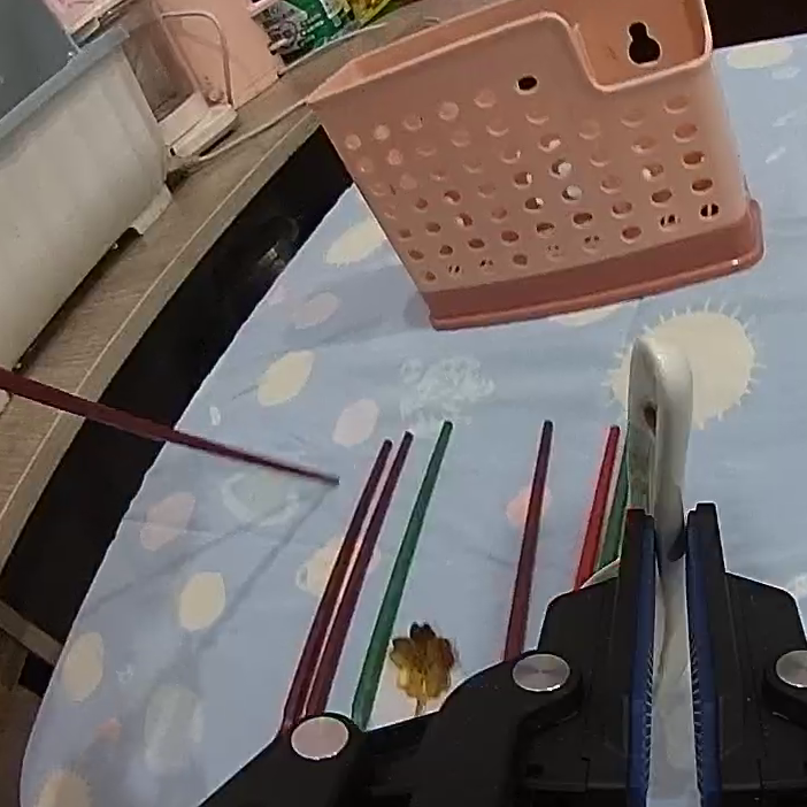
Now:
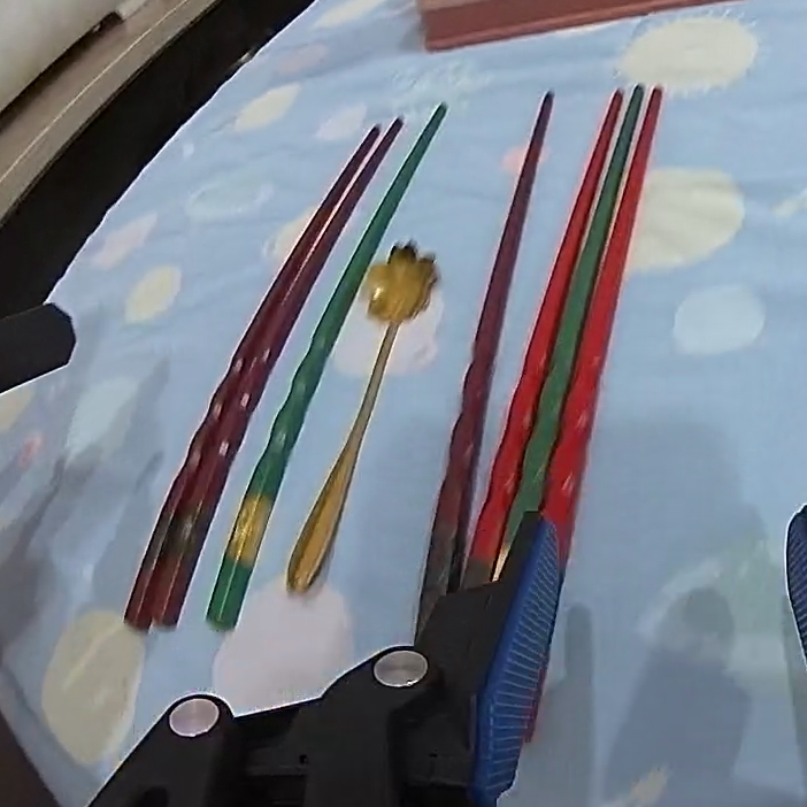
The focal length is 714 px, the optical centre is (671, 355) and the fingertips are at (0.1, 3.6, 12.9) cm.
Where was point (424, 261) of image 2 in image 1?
[441, 642]
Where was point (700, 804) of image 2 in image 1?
out of view
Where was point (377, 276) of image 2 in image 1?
[401, 653]
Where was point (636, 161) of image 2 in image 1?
[631, 525]
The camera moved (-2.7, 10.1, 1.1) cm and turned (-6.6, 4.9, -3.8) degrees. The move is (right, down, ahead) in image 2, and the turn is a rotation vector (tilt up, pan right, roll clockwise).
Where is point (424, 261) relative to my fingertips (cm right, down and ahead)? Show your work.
Same point in image 1: (441, 642)
Lens distortion: too large to triangulate
Depth: about 22.1 cm
Right of the camera: about -8.0 cm
Down from the camera: about -3.1 cm
From the fingertips = (right, down, depth) - fingertips = (-8.0, -3.1, 22.1) - (0.1, 3.6, 12.9) = (-8.1, -6.7, 9.2) cm
Between the fingers? no
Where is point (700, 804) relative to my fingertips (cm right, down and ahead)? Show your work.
Same point in image 1: out of view, so can't triangulate
Depth: about 11.8 cm
Right of the camera: about 0.6 cm
Down from the camera: about 8.6 cm
From the fingertips = (right, down, depth) - fingertips = (0.6, 8.6, 11.8) - (0.1, 3.6, 12.9) = (0.5, 5.0, -1.1) cm
Between the fingers? no
